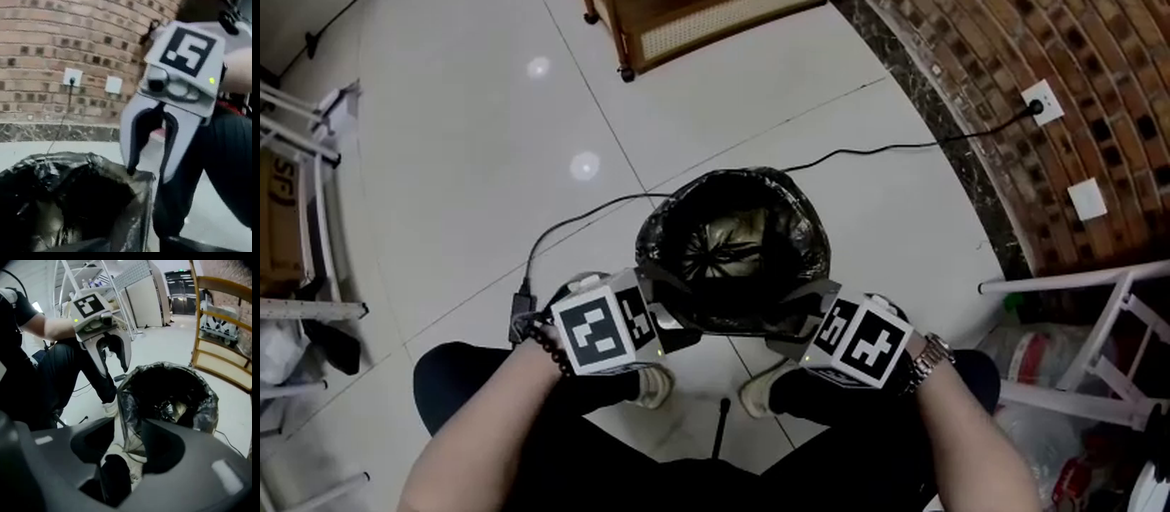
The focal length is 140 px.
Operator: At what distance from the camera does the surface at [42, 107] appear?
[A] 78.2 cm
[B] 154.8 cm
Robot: [A]
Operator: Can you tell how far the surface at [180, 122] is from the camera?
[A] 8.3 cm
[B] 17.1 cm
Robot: [B]
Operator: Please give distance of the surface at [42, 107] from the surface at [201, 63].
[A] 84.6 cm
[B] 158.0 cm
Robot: [A]
